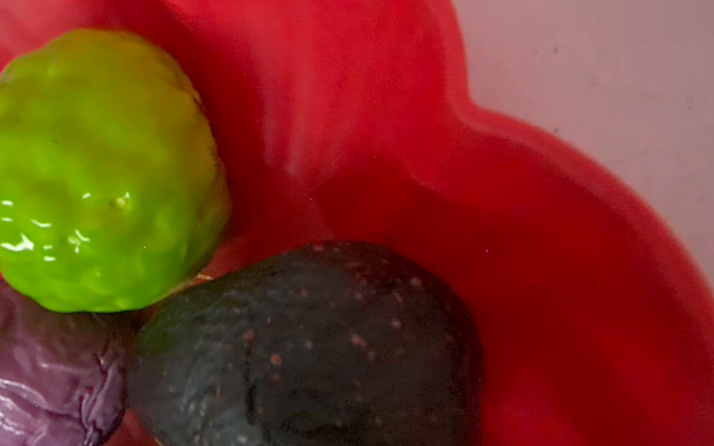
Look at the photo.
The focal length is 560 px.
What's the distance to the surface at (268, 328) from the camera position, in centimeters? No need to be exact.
approx. 12 centimeters

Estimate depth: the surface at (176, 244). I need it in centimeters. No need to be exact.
approx. 14 centimeters

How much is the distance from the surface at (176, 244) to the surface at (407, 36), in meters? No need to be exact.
approx. 0.07 meters

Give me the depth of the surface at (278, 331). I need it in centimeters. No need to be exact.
approx. 12 centimeters

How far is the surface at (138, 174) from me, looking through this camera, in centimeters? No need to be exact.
approx. 13 centimeters

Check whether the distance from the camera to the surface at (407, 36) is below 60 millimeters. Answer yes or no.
no

